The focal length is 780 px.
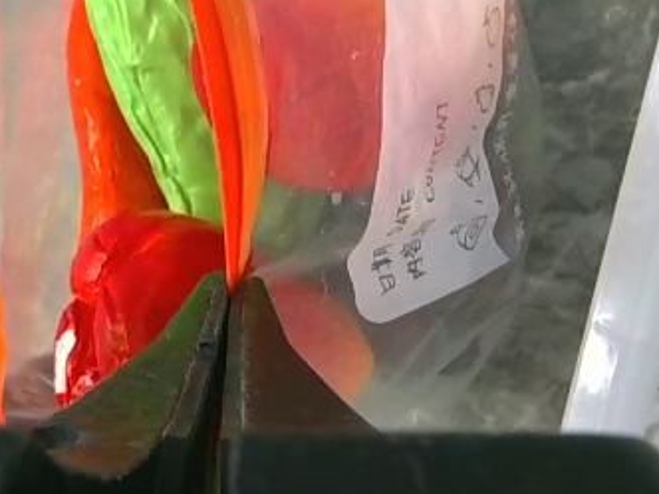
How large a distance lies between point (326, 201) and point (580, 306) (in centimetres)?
15.1

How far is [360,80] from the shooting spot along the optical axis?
179 mm

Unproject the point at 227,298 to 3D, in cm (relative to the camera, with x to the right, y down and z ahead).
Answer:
(-1.7, 0.9, 13.1)

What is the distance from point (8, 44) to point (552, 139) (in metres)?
0.19

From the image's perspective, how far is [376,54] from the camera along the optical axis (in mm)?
183

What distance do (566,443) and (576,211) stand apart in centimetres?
26.7

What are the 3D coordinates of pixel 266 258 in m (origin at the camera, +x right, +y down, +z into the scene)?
(-0.013, 0.002, 0.157)

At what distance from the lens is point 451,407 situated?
13.10 inches

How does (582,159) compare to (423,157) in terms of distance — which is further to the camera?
(582,159)

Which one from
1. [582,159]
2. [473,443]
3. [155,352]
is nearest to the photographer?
[473,443]

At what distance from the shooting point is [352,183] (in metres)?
0.18

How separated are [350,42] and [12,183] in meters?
0.10

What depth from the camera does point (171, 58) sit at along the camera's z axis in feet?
0.59

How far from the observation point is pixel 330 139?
0.17 metres

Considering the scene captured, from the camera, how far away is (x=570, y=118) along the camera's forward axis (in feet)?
0.94

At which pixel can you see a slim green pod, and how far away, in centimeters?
[143, 42], 18.0 centimeters

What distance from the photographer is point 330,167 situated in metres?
0.17

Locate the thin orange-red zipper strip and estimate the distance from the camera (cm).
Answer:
(239,149), 13.5 cm

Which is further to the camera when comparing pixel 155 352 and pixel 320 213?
pixel 320 213
